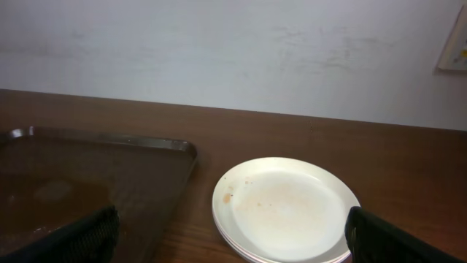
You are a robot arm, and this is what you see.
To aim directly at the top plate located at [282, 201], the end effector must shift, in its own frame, down.
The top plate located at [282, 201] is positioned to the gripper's right.
